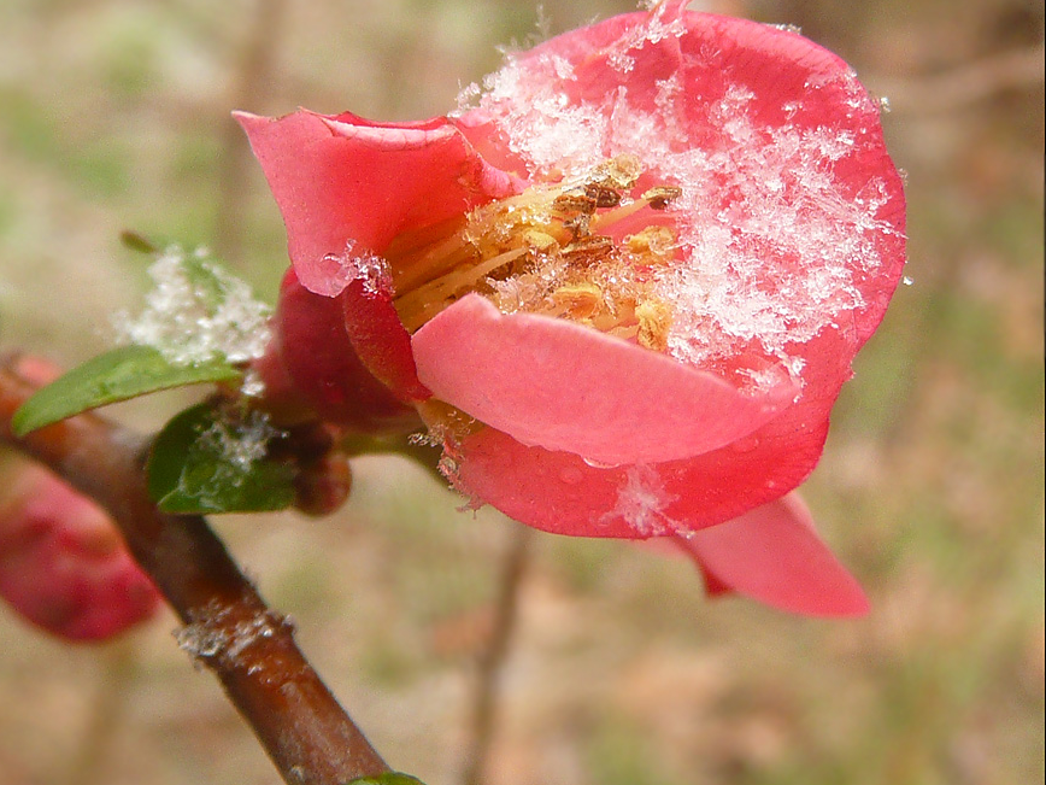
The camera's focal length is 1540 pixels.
> Guess the length of the curled petal @ (x=640, y=485). (Unit: cm)
1.9cm
> The flower petal @ (x=582, y=388): how long? (Unit: cm)
1.8cm
> What's the end-to-end length of the pink petal @ (x=694, y=123)? (Unit: cm)
2.4cm
> Need to know how long the flower center is before moving on. (Unit: cm)
1.7cm
> Before I do anything, I need to know how wide the pink flower @ (x=613, y=281) is. (Unit: cm)
3.5cm
